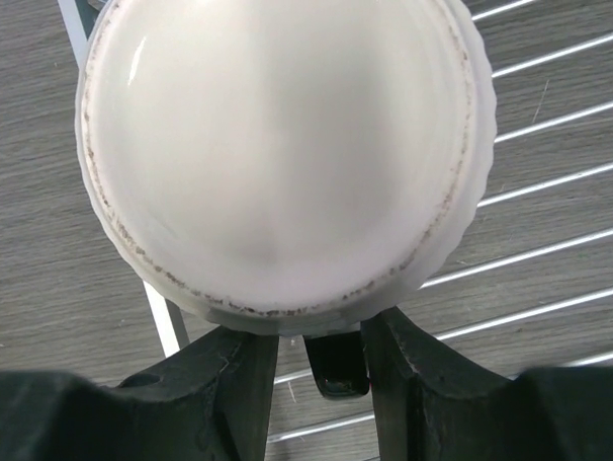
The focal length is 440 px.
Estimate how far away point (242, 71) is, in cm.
9.3
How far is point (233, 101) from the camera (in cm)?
9.3
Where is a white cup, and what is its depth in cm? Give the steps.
Location: (285, 119)
Edge pixels: (81, 167), (490, 167)
Size in pixels = 490 - 81 = 409 px
True size ≈ 8.7 cm
Distance = focal length · true size / size in pixels = 440 · 8.7 / 409 = 9.4 cm
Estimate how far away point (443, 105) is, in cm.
8.6
